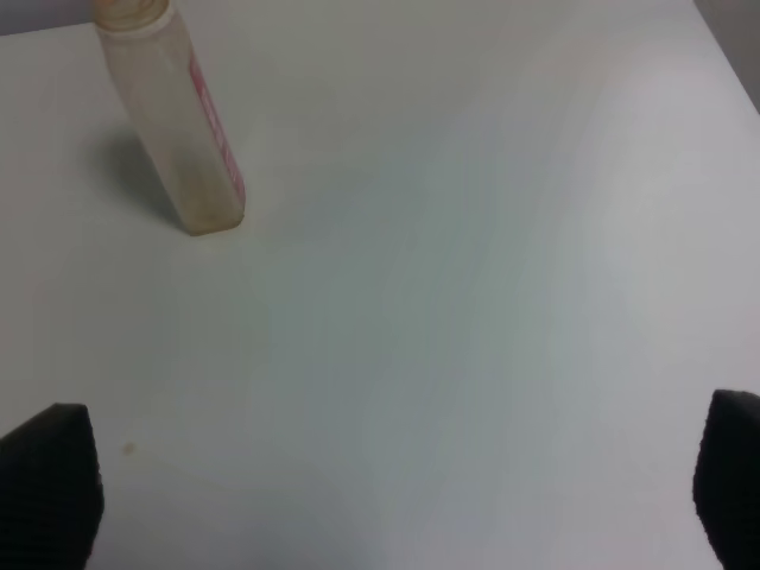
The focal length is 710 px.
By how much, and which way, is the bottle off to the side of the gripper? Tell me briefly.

10.7 centimetres left, roughly.

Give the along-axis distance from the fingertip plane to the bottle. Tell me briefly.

Something like 24.9 centimetres.

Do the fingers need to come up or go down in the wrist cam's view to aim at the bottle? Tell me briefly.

Looks like up.

